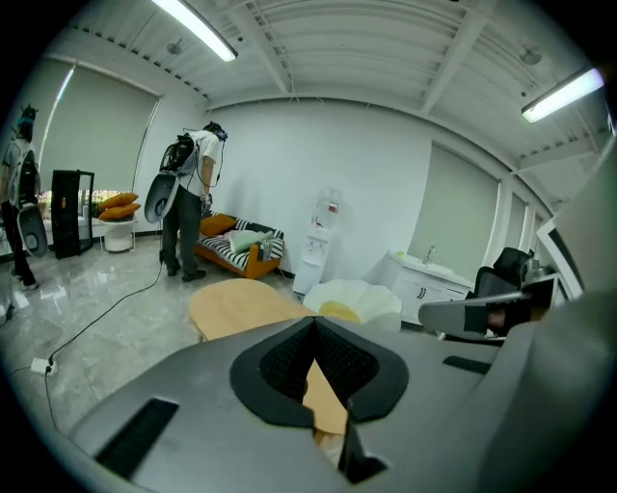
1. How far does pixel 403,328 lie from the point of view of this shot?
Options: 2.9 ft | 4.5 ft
4.5 ft
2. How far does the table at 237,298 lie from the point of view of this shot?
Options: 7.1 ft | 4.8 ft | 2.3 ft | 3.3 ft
2.3 ft
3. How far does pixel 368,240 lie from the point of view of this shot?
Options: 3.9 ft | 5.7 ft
5.7 ft
